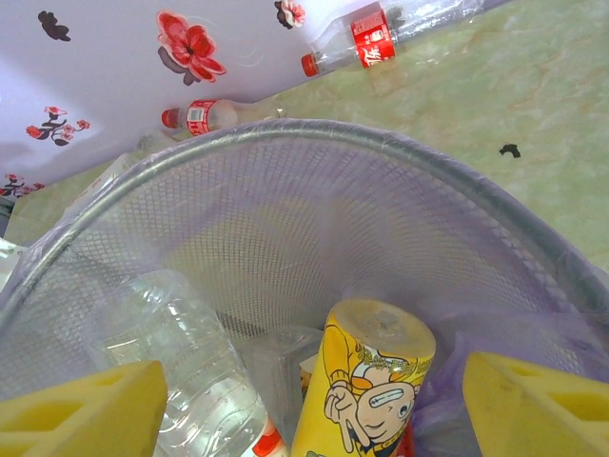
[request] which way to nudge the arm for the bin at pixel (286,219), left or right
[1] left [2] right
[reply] 1
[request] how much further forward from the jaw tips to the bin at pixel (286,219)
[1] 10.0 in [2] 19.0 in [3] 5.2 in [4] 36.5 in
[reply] 3
